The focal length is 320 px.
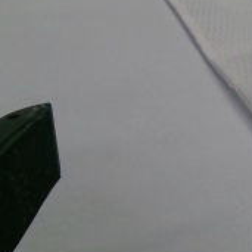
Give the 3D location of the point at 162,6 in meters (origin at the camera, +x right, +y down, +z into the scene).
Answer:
(0.039, -0.127, 0.332)

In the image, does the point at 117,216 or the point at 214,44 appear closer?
the point at 117,216

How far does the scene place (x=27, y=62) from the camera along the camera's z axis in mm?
250

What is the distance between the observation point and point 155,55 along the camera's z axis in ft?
0.886

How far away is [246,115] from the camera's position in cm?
22.8

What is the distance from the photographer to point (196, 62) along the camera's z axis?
0.267m

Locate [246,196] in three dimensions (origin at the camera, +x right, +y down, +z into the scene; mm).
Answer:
(71, 42, 182)

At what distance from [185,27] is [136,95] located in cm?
11.7

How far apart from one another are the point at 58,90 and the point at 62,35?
0.223ft

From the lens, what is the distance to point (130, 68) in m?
0.254

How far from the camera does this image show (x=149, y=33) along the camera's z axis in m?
0.292

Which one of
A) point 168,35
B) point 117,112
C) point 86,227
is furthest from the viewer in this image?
point 168,35

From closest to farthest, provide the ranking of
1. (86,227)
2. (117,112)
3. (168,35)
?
(86,227)
(117,112)
(168,35)

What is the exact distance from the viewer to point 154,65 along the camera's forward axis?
0.850 ft

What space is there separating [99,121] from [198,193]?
0.259 feet

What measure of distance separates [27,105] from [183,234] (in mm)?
129

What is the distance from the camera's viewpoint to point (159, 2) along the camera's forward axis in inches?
13.35

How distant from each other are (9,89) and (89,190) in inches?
3.84

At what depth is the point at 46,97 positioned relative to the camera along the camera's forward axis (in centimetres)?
22.7

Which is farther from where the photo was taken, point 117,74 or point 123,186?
point 117,74

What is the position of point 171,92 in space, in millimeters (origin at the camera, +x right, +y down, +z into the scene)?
(35, -26, 239)

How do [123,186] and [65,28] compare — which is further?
[65,28]

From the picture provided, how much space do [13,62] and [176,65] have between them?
123 millimetres
